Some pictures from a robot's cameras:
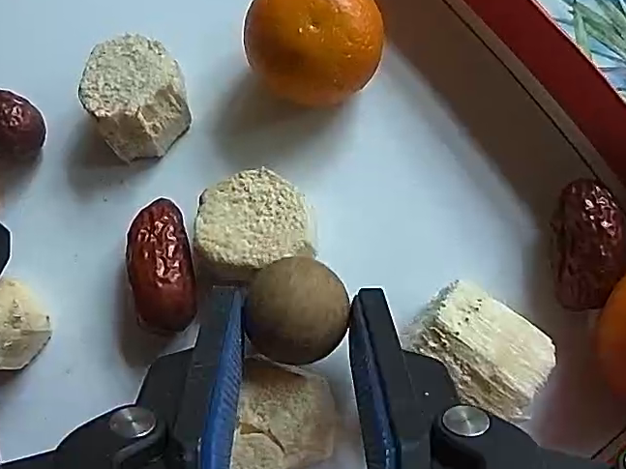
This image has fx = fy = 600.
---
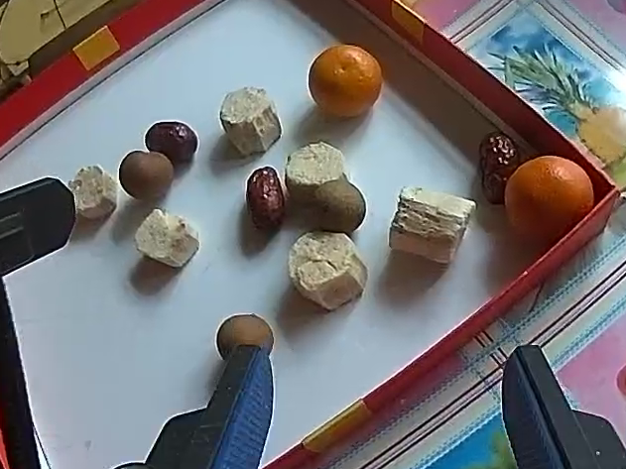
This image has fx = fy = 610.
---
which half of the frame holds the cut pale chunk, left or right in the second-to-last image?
left
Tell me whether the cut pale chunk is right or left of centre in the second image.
right
